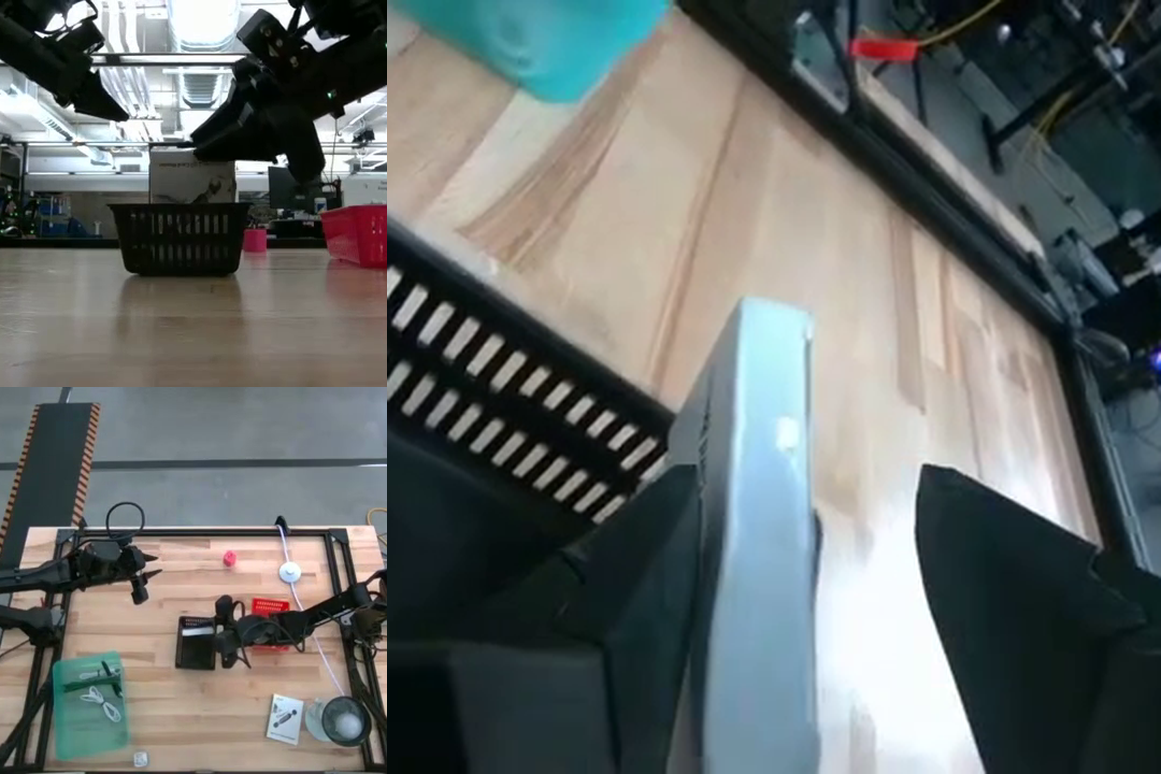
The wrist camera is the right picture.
Give me the range from the camera to the card at 770,496. [centimetres] No need to be exact. 10 cm.
